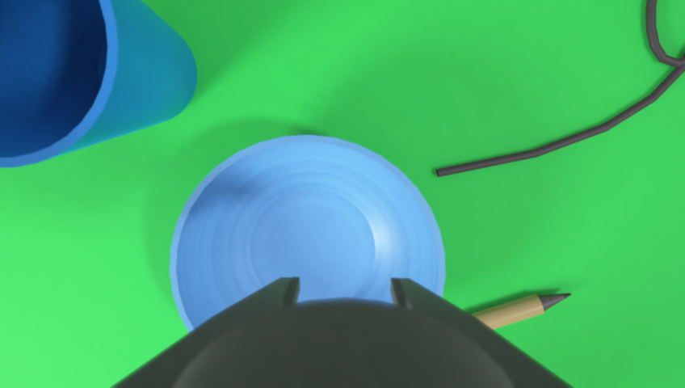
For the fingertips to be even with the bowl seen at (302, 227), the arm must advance 3.8 in.
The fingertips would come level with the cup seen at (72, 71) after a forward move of 3.0 in.
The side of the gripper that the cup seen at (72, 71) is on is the left.
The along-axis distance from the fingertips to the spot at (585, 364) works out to 4.0 in.
